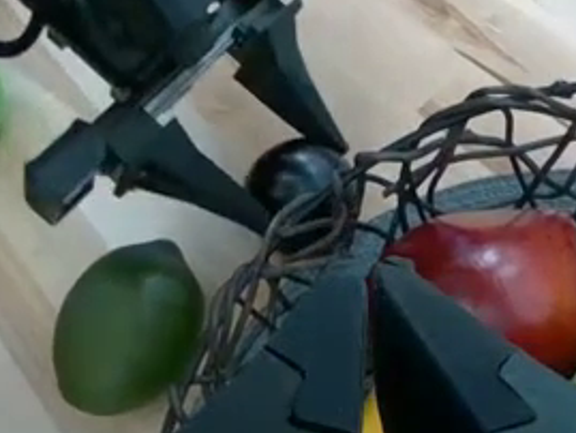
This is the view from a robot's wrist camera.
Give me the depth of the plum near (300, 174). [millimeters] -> 321 millimeters
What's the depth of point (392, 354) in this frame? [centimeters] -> 9.3 centimeters
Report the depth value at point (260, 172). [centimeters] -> 33.0 centimeters
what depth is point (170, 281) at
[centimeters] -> 33.7 centimeters
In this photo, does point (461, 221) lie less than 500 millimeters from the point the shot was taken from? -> Yep
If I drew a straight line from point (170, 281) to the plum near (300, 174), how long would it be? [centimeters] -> 8.1 centimeters
